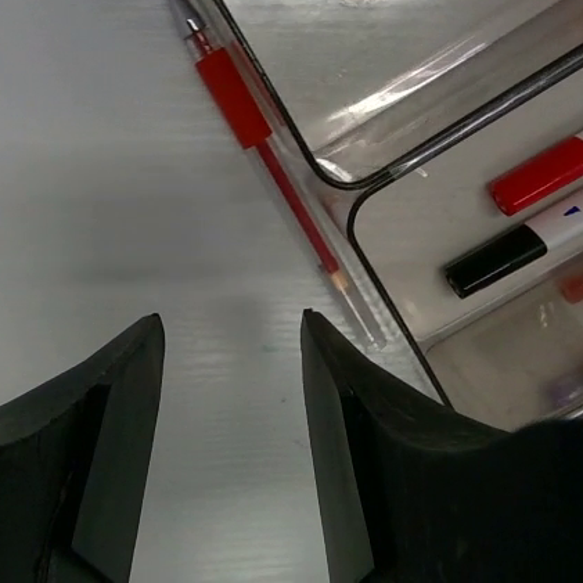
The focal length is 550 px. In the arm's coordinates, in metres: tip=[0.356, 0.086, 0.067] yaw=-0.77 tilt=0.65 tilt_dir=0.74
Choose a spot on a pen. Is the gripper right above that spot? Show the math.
Pen: pixel (215, 64)
Where the gripper would land: (230, 283)
Offset right in the image ≈ -0.003 m
Offset up in the image ≈ 0.071 m
Image right, in the arm's axes = (cos(yaw), sin(yaw)) = (cos(-0.77), sin(-0.77)) = (0.718, -0.696)
Image up, in the arm's axes = (-sin(yaw), cos(yaw)) = (0.696, 0.718)
Move = offset right × image right + offset up × image up = -0.003 × (0.718, -0.696) + 0.071 × (0.696, 0.718) = (0.047, 0.053) m
New position = tip + move = (0.356, 0.086) + (0.047, 0.053) = (0.403, 0.139) m
Distance to move = √(0.047² + 0.053²) = 0.071 m
Lined up (within 0.02 m)? 0.071 ≥ 0.02, so no
